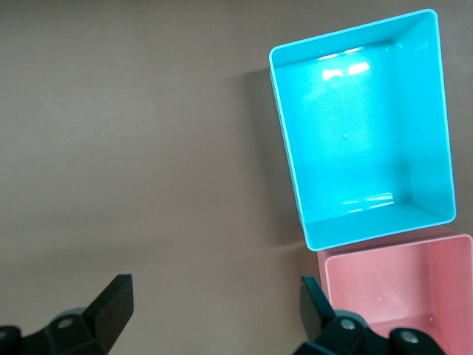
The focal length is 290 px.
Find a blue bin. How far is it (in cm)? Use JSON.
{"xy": [360, 92], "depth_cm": 51.0}
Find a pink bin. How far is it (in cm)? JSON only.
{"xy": [408, 280], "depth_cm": 57.4}
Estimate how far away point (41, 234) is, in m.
0.564
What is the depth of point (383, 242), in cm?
46.8
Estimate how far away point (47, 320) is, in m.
0.600
